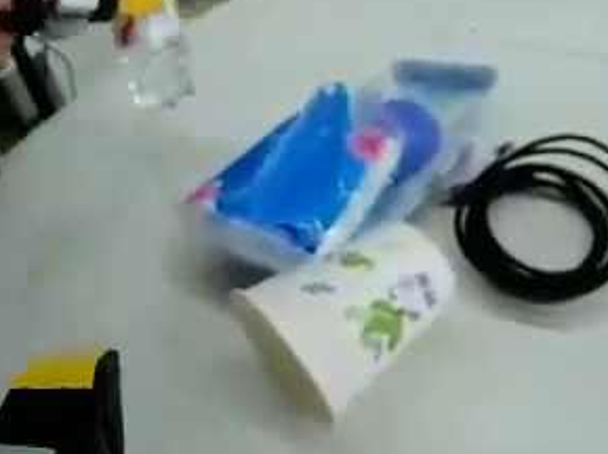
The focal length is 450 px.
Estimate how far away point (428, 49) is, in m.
0.46
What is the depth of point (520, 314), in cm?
20.5
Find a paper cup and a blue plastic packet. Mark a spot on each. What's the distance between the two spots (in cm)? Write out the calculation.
Paper cup: at (339, 316), depth ~ 15.7 cm
Blue plastic packet: at (333, 160), depth ~ 27.3 cm
Offset across the image ~ 5.9 cm
Depth offset = 27.3 - 15.7 = 11.6 cm
Distance = sqrt(offset across the image**2 + depth offset**2) = sqrt(5.9**2 + 11.6**2) = 13.0 cm
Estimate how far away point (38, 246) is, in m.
0.30
